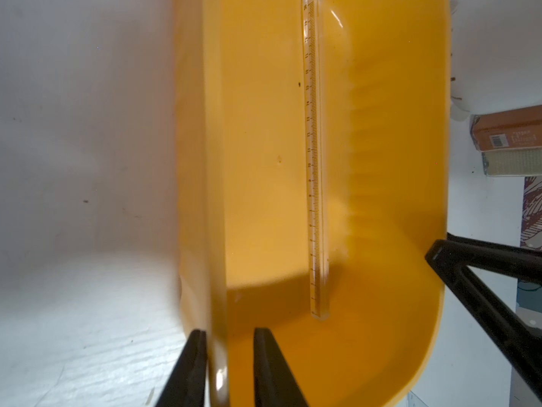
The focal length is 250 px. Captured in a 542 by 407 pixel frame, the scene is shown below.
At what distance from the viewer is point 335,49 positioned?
184 mm

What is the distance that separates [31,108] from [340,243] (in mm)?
193

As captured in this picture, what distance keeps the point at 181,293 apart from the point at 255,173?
0.077 m

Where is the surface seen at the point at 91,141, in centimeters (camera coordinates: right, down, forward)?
(-8.3, -2.7, 10.6)

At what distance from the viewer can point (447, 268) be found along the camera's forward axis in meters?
0.150

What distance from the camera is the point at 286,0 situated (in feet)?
0.522

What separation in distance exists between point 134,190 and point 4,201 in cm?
5.0

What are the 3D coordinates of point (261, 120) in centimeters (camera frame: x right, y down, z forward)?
(-0.7, -4.8, 15.5)

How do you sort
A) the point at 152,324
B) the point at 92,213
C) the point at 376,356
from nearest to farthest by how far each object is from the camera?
1. the point at 92,213
2. the point at 152,324
3. the point at 376,356

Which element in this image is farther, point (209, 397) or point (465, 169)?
point (465, 169)

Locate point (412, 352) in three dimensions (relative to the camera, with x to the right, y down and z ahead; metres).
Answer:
(0.079, 0.079, 0.163)

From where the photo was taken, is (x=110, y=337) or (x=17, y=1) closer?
(x=17, y=1)

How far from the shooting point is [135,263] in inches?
4.83

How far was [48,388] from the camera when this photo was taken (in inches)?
4.04

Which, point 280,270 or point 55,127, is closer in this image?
point 55,127

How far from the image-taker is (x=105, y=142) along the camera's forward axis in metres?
0.110

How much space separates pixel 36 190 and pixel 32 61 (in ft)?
0.165

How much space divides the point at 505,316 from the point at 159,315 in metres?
0.162

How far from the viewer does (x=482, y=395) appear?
0.467 meters

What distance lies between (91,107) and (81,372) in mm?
117

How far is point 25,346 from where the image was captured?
97mm

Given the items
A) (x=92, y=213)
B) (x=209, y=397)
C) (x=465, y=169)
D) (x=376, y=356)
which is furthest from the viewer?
(x=465, y=169)

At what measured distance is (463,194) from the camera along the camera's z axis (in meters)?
0.383
